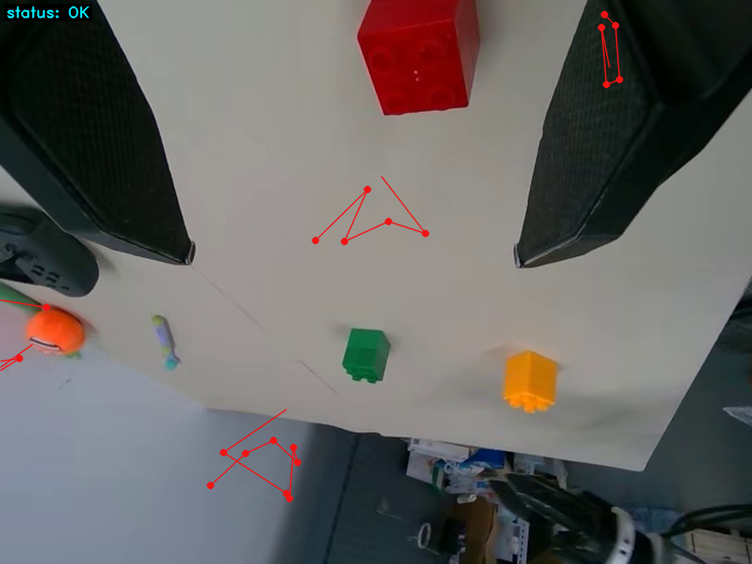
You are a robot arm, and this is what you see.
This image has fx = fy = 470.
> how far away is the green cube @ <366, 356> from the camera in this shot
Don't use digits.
forty-one centimetres
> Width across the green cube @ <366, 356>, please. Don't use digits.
four centimetres
